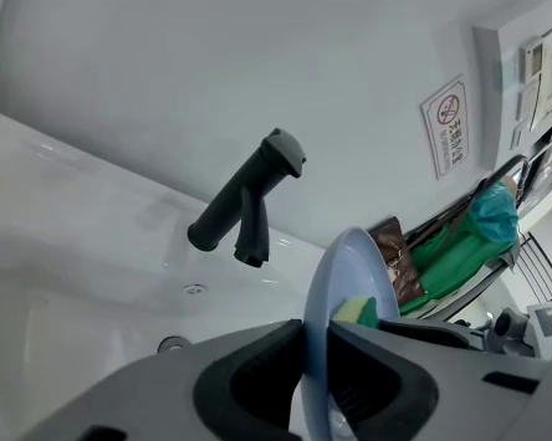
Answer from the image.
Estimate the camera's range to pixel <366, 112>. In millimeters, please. 251 millimeters
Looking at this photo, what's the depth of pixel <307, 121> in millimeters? 255 millimeters
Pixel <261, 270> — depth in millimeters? 312 millimeters
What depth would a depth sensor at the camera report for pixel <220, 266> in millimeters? 264 millimeters
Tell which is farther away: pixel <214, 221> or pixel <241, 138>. pixel <241, 138>
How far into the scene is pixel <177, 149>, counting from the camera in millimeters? 254 millimeters
